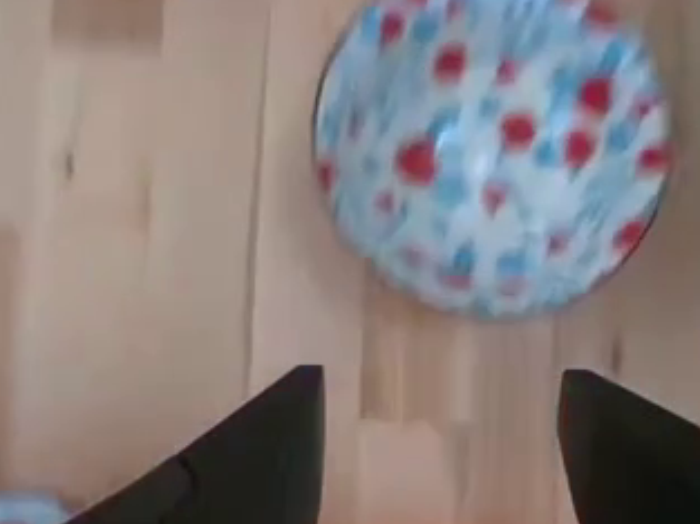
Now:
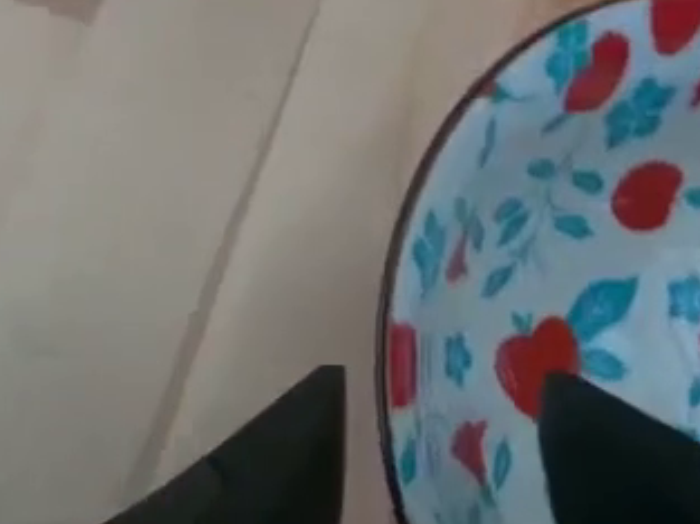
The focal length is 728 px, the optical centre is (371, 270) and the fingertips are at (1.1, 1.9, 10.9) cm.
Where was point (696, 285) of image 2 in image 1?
[489, 98]
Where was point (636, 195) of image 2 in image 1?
[445, 63]
